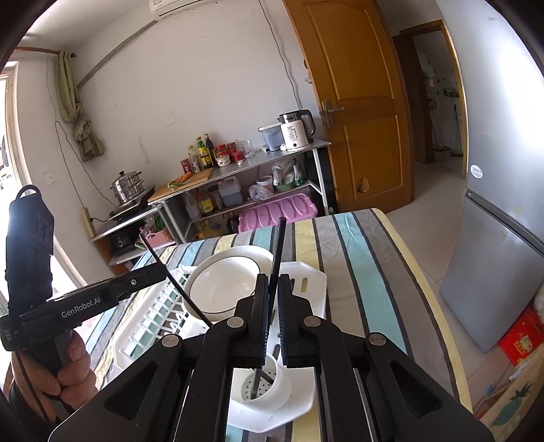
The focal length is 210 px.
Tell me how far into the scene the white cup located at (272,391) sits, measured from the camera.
15.6 centimetres
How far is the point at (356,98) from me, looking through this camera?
113.3 centimetres
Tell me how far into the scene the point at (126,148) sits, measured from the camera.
136.1 centimetres
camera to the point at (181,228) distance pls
136.1 centimetres
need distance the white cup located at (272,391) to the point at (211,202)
152.1 centimetres
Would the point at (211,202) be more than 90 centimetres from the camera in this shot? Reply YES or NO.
YES
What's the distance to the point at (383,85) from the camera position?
109.6 centimetres
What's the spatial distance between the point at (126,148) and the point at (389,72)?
217.5 centimetres
